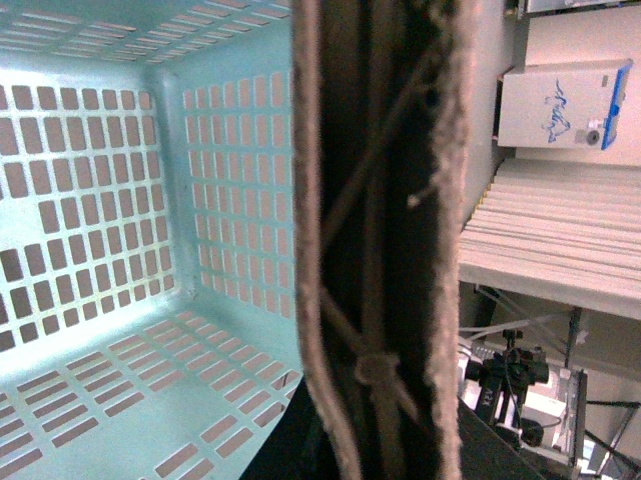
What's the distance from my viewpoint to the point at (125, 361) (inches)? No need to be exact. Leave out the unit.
12
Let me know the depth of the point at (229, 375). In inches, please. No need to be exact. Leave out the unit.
12
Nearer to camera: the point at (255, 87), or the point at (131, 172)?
point at (255, 87)
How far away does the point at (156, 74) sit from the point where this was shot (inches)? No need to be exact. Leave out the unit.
12
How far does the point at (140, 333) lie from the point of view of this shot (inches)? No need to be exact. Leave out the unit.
13
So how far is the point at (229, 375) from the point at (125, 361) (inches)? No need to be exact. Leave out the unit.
3
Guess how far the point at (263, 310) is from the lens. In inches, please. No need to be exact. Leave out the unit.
12
